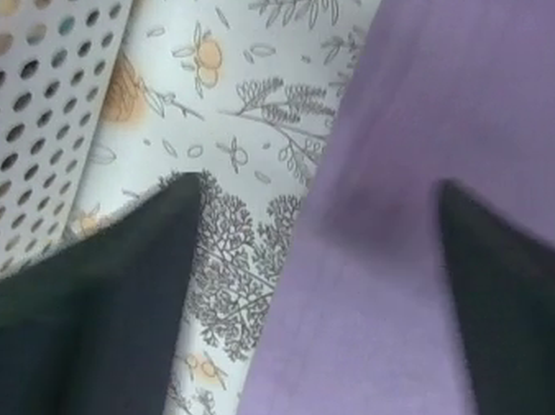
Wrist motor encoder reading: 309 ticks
Range to the basket at 22,45?
Roughly 17.3 cm.
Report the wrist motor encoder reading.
309 ticks
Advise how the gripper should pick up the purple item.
Pinch a fold near its edge and lift it gently so it doesn't snag or drag.
quick check: the basket at 22,45 left or right of the tool tip
Left.
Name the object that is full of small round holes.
a perforated basket
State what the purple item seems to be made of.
woven fabric
